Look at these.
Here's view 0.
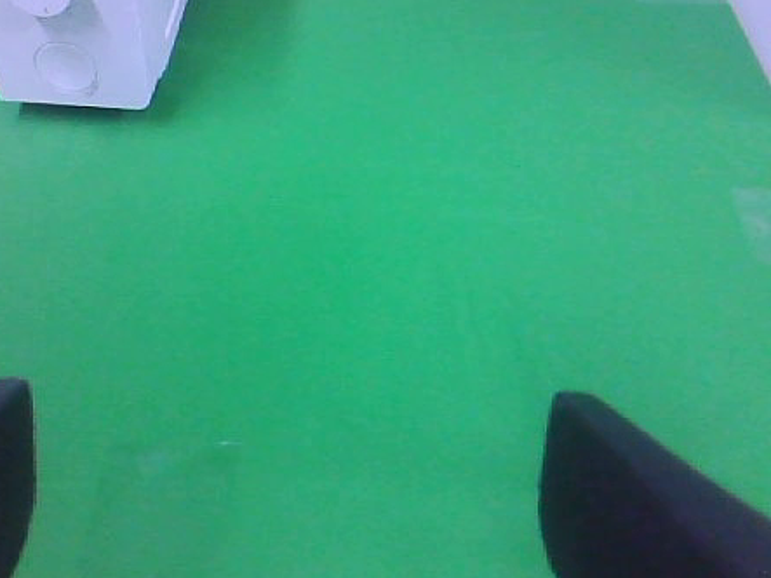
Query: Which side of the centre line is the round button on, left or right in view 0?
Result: Left
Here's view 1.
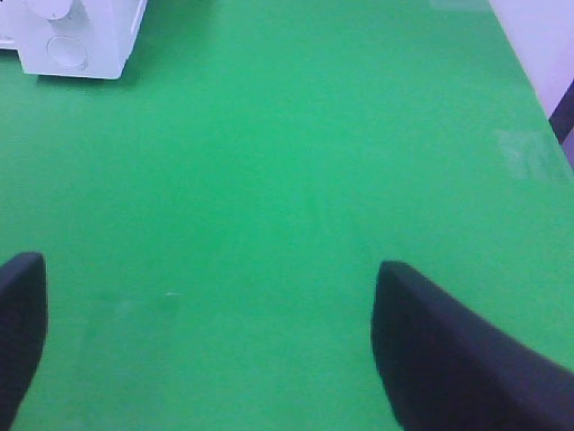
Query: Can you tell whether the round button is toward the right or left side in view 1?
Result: Left
